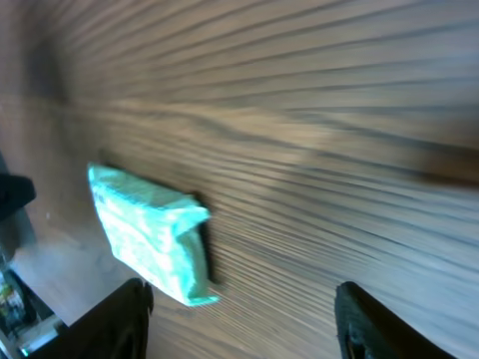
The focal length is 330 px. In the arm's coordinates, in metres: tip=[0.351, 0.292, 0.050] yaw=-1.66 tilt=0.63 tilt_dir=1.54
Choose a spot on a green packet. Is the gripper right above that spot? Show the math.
Green packet: at (152, 215)
Where the gripper would land: (332, 211)
Error right in the image ≈ -0.096 m
Error up in the image ≈ -0.028 m
Image right, in the arm's axes = (cos(yaw), sin(yaw)) = (cos(-1.66), sin(-1.66)) = (-0.089, -0.996)
Image up, in the arm's axes = (-sin(yaw), cos(yaw)) = (0.996, -0.089)
Move = error right * image right + error up * image up = -0.096 * (-0.089, -0.996) + (-0.028) * (0.996, -0.089) = (-0.019, 0.098) m
Target = tip + move = (0.351, 0.292) + (-0.019, 0.098) = (0.332, 0.390) m
Distance to move = sqrt((-0.019)^2 + 0.098^2) = 0.100 m
Lined up (within 0.02 m)? 0.100 >= 0.02, so no
